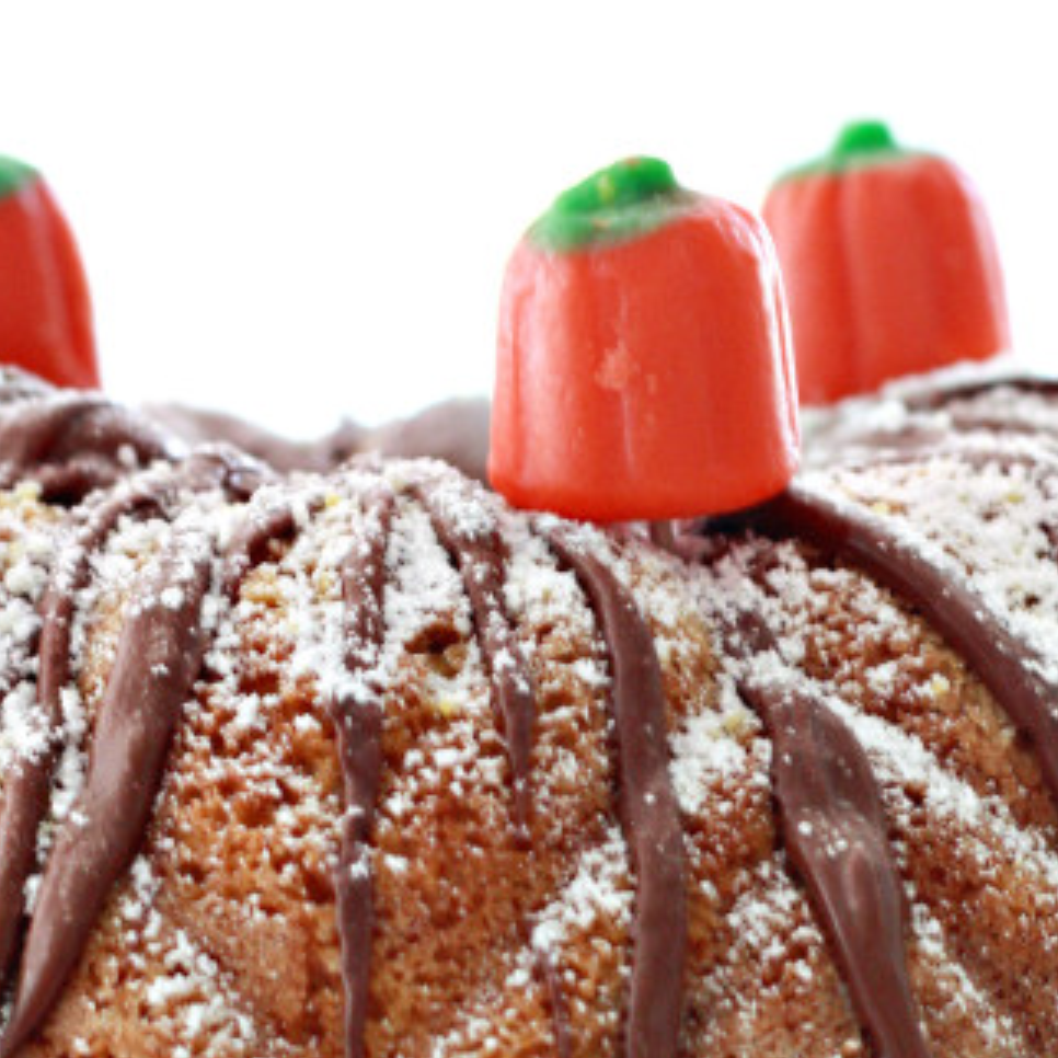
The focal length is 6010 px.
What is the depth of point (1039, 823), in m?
0.519
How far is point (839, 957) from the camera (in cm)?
50.6
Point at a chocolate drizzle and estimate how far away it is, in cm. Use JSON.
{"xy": [642, 1010], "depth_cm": 50.0}
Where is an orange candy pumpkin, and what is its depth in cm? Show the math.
Position in the image: (642, 356)
Edge pixels: (632, 520), (652, 156)
Apparent size = √((652 - 632)² + (520 - 156)²) = 365 px
Real size ≈ 3.2 cm
Distance = focal length · real size / apparent size = 6010 · 3.2 / 365 = 52.7 cm
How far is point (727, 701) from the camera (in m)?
0.518
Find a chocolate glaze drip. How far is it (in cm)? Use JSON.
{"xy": [363, 924], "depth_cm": 50.3}
